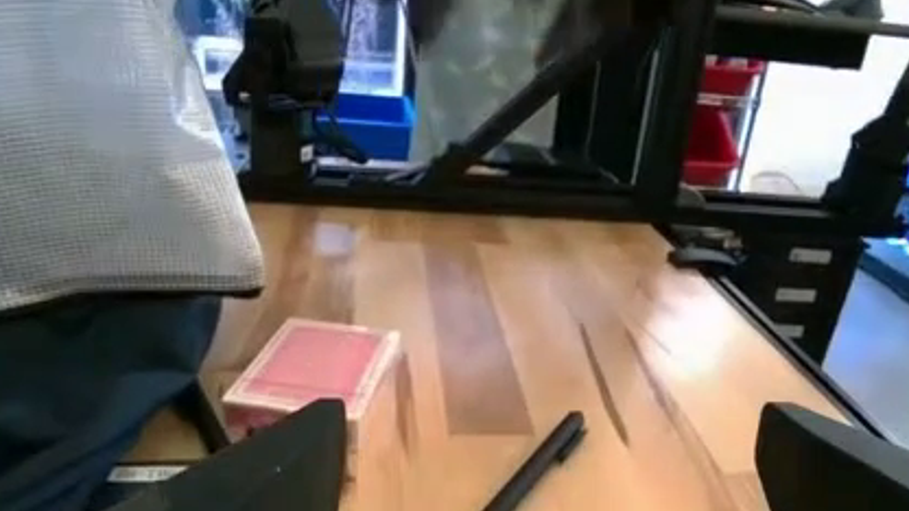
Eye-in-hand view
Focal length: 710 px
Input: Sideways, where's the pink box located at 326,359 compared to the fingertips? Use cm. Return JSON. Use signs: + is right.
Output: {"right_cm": -9.5}
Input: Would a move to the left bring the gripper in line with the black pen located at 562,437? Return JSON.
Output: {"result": false}
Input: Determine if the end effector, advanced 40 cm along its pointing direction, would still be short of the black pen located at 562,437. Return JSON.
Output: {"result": false}
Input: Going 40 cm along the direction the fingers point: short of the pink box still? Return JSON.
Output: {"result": false}
